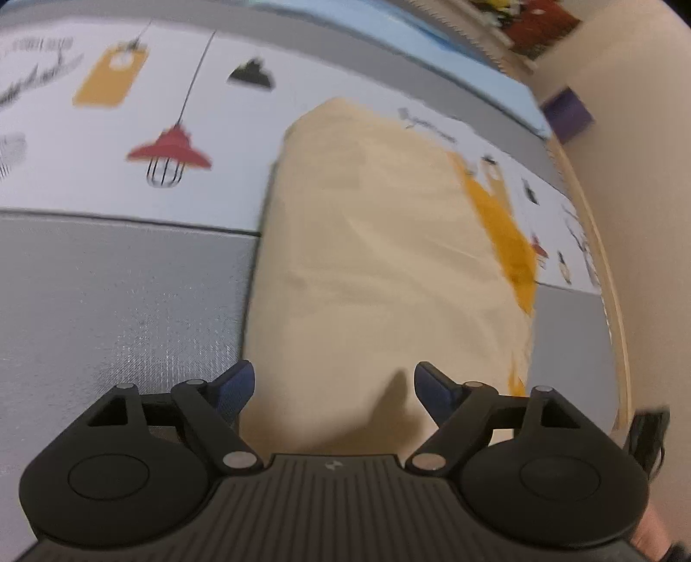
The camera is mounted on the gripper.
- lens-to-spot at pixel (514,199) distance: 54.2 centimeters
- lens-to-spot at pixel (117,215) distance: 19.4 centimeters
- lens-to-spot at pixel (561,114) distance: 98.9 centimeters
